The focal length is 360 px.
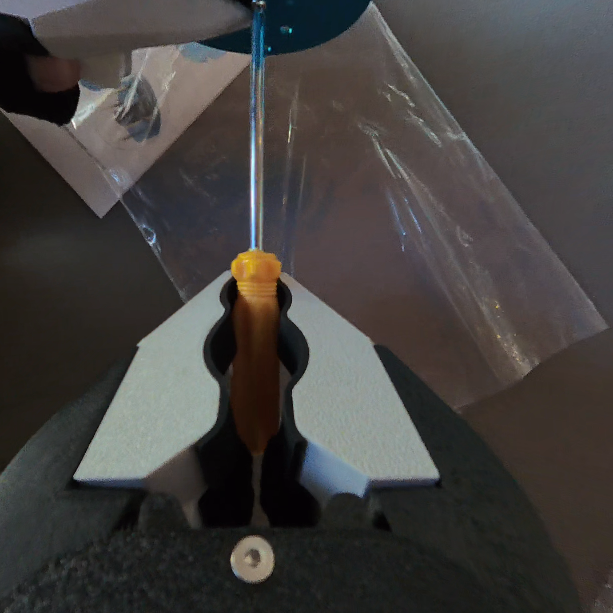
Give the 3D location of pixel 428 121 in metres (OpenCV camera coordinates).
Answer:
(0.063, -0.098, 0.202)

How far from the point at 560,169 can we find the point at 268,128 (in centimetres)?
15.2

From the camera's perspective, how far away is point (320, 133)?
0.203 m

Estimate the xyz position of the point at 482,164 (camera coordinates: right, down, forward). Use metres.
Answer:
(0.089, -0.074, 0.201)

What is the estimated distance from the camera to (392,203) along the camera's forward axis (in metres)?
0.201

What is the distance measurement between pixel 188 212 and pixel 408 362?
0.148 meters

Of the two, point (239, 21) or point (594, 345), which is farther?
point (594, 345)

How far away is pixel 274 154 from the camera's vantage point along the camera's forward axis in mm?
202

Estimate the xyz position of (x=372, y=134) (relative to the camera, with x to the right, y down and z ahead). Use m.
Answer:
(0.034, -0.093, 0.202)

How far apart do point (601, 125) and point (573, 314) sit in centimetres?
9.5

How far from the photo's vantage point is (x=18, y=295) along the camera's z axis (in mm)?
198

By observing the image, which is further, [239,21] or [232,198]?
[232,198]

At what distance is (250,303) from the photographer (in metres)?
0.113

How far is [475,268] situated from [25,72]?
0.692ft

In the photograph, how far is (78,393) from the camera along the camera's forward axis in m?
0.195

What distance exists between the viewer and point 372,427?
7.5 centimetres

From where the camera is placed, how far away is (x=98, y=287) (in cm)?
19.9

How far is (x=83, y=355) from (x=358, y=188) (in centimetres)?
18.5

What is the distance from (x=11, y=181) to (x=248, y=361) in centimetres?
21.1

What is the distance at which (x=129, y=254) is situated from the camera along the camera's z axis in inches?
7.86
